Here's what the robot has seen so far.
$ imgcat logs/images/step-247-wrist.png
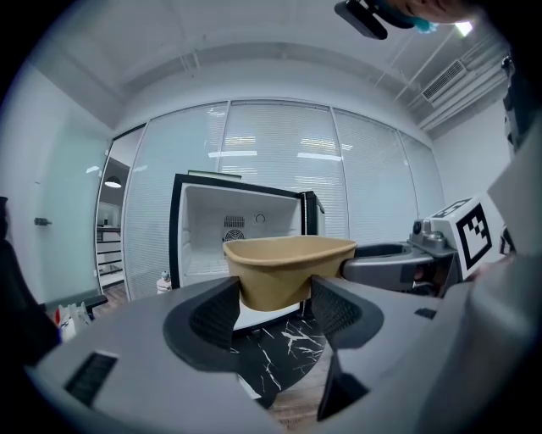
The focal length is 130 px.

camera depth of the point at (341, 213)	96 centimeters.
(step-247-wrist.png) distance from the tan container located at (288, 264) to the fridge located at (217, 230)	48 centimeters.
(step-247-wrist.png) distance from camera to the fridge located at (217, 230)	50 centimeters.
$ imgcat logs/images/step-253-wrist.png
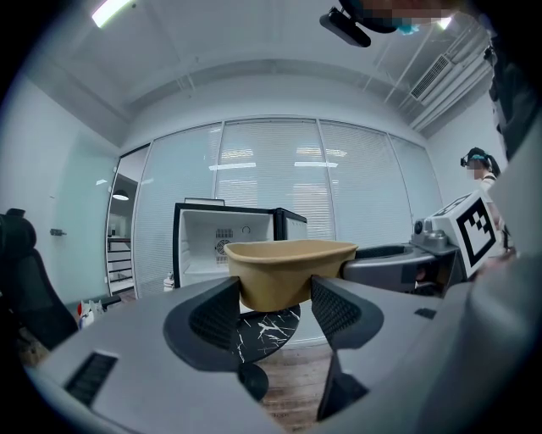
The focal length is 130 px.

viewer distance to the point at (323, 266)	10 centimeters.
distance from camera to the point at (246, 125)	124 centimeters.
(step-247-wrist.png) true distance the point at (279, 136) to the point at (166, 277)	121 centimeters.
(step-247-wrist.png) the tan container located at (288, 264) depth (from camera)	8 centimeters.
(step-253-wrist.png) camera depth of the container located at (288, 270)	8 centimeters.
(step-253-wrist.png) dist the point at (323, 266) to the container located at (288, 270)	3 centimeters.
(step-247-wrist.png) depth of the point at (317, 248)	16 centimeters.
